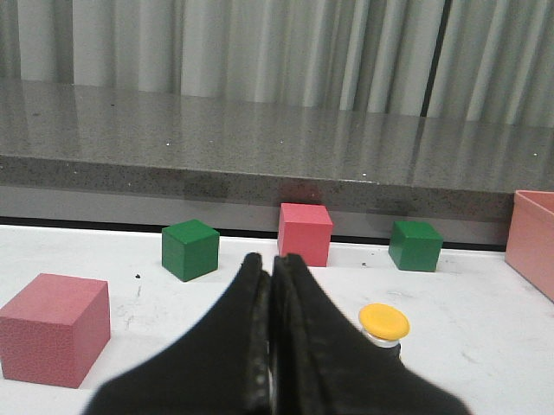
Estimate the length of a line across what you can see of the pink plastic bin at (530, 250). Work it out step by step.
True size ≈ 12.1 cm
Edge pixels: (529, 191), (529, 281)
Size in pixels = 281 - 191 = 90 px
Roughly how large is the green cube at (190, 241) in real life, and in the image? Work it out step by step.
True size ≈ 6.8 cm
Edge pixels: (190, 220), (190, 278)
Size in pixels = 278 - 220 = 58 px
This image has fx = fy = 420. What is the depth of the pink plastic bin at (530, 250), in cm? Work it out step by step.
Distance = focal length × true size / size in pixels = 420 × 12.1 / 90 = 56.5 cm
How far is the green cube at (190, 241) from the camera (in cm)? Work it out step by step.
Distance = focal length × true size / size in pixels = 420 × 6.8 / 58 = 49.2 cm
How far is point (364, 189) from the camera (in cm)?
57.7
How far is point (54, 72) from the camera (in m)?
1.108
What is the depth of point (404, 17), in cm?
113.6
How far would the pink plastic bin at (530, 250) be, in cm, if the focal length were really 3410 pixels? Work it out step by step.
Distance = focal length × true size / size in pixels = 3410 × 12.1 / 90 = 458.5 cm
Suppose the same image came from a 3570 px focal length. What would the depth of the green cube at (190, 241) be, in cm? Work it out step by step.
Distance = focal length × true size / size in pixels = 3570 × 6.8 / 58 = 418.6 cm
